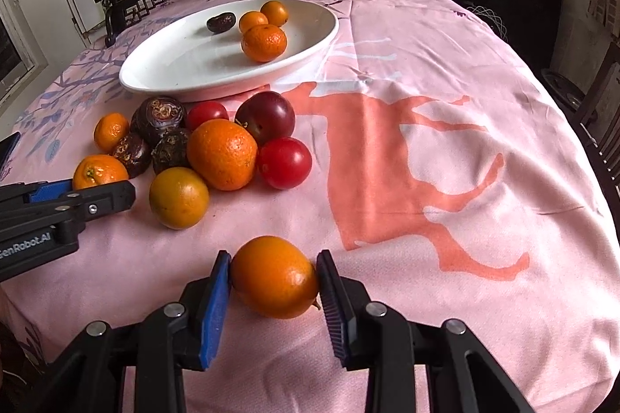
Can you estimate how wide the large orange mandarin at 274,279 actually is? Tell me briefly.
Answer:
To grasp the large orange mandarin at 274,279, the gripper must open about 3.8 centimetres.
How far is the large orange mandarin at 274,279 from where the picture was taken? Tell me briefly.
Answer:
From the viewpoint of this photo, the large orange mandarin at 274,279 is 10.1 centimetres away.
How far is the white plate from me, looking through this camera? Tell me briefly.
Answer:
The white plate lies at roughly 29.0 centimetres from the camera.
